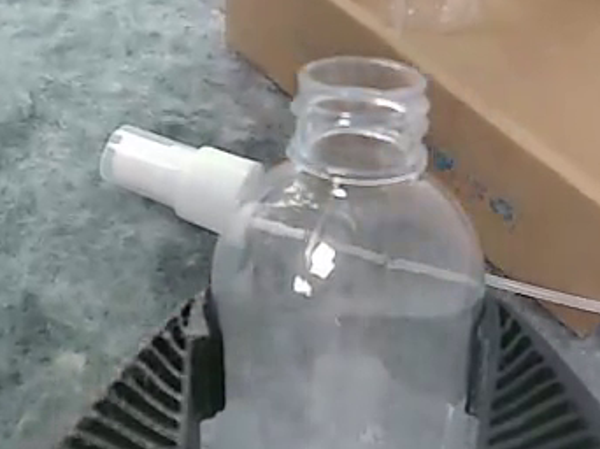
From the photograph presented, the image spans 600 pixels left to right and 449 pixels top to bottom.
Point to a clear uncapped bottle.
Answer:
(348, 318)

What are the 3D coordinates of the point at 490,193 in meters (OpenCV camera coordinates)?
(0.054, -0.009, 0.223)

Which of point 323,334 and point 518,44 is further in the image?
point 518,44

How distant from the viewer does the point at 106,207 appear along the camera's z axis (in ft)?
0.783

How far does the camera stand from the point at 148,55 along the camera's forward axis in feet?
0.890

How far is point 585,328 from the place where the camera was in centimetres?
23.0

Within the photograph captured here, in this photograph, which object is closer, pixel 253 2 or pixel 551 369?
pixel 551 369

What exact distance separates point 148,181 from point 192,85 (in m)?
0.050

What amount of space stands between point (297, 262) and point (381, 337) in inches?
0.67

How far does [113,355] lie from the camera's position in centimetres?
21.7

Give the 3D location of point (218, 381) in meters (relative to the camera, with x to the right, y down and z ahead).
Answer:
(-0.012, 0.024, 0.124)

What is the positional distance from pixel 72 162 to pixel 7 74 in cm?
4.1

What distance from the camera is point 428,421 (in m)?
0.129

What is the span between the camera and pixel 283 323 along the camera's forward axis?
0.119 m

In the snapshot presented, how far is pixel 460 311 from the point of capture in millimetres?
121

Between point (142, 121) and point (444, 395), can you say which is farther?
point (142, 121)

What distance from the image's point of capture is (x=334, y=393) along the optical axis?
0.123m

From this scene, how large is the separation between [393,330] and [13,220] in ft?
0.492
